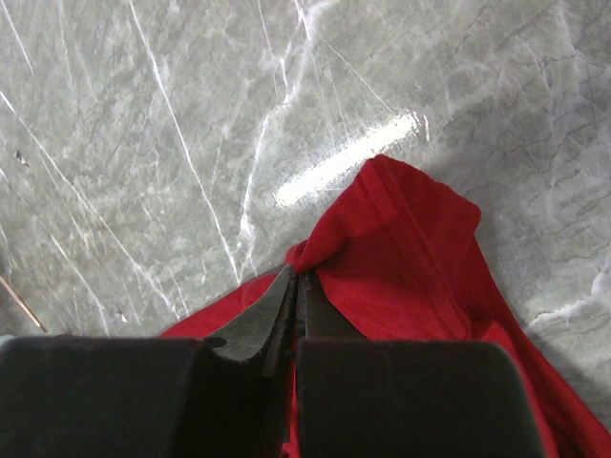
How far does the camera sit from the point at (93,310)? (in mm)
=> Roughly 432 mm.
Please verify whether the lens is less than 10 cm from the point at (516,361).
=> no
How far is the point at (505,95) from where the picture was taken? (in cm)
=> 16.0 cm, roughly.
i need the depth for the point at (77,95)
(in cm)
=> That's 30.3 cm.
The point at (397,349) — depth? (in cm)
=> Estimated at 3.3 cm.
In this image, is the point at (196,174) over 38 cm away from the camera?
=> no
